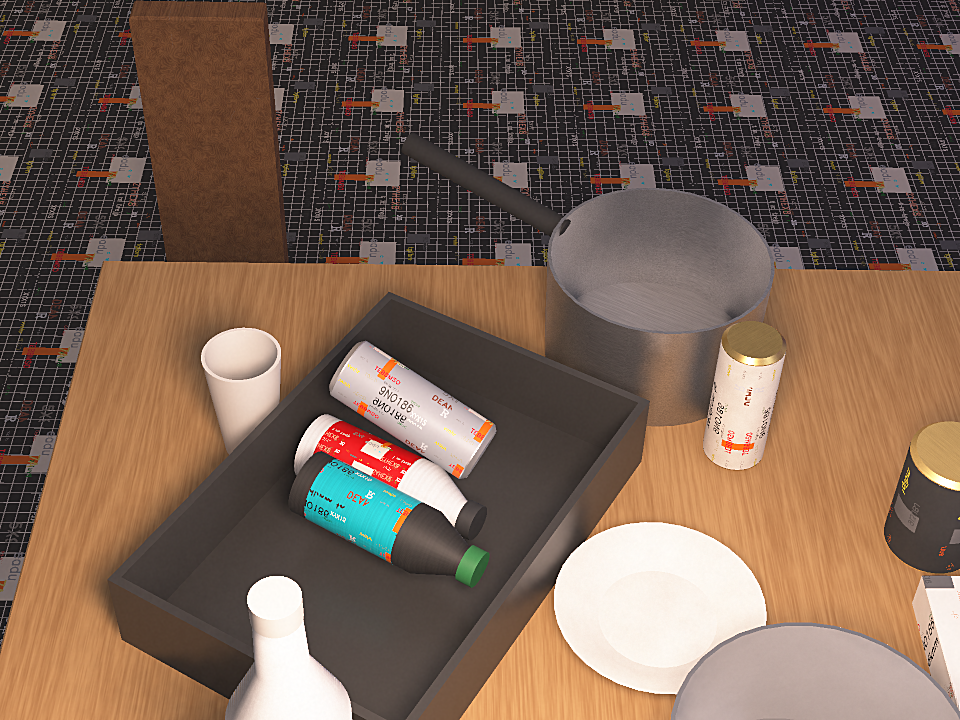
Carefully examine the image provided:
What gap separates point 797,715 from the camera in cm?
113.2

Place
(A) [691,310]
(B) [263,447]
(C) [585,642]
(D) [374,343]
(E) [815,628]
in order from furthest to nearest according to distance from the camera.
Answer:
(A) [691,310] > (D) [374,343] > (B) [263,447] > (C) [585,642] > (E) [815,628]

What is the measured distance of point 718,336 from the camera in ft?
4.23

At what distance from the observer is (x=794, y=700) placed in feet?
3.68

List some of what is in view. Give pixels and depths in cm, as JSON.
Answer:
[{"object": "can", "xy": [412, 409], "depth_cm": 121.9}, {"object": "bottle", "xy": [383, 520], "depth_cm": 117.3}]

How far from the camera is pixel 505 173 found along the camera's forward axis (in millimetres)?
2952

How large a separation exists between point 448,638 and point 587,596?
0.12 m

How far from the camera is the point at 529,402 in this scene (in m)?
1.35

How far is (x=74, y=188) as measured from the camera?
2889mm

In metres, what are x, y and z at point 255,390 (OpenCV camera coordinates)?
(-0.183, 0.025, 1.246)

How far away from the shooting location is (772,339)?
124.5cm

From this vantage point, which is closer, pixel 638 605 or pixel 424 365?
pixel 638 605

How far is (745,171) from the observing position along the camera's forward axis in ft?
9.75

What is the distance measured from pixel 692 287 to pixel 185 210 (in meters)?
1.25

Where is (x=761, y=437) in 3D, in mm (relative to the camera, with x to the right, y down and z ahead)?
(239, 66, 1295)

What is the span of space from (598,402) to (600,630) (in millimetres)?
205

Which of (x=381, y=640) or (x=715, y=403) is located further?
(x=715, y=403)

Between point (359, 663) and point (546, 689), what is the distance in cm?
14.4
